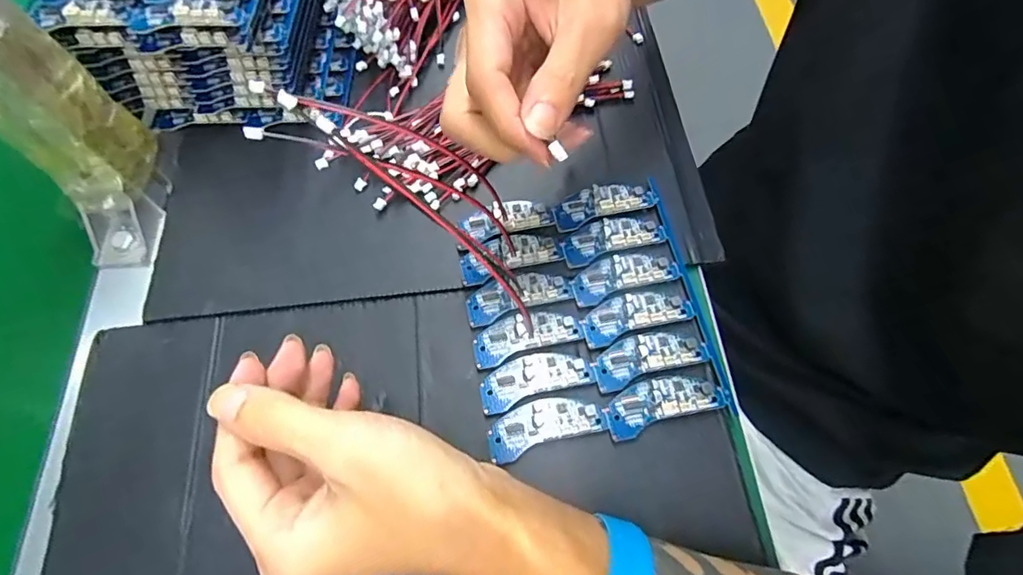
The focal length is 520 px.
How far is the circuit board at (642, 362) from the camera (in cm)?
29.2
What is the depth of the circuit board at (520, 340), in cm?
30.1
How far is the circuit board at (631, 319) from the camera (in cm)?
30.4
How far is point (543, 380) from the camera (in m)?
0.288
